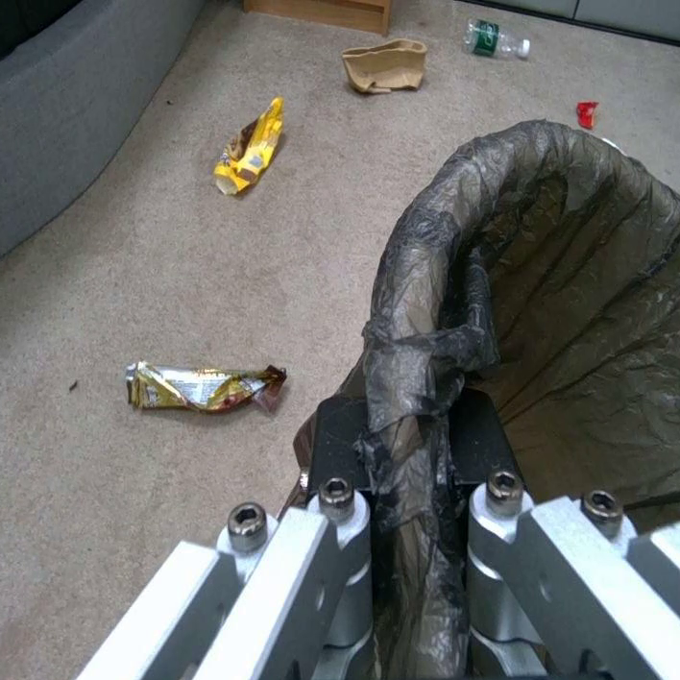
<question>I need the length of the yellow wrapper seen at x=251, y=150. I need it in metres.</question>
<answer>It measures roughly 0.162 metres.</answer>
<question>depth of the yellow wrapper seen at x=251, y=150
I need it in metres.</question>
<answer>Roughly 0.834 metres.</answer>
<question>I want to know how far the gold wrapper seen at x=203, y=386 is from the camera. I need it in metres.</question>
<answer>0.563 metres or so.</answer>
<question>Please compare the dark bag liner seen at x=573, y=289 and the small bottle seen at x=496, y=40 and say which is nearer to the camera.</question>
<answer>I'd say the dark bag liner.</answer>
